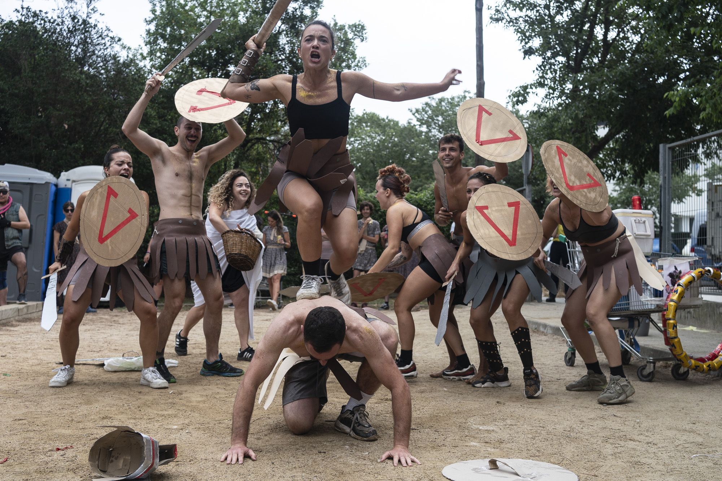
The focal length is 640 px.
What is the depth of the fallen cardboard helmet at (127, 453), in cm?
281.1
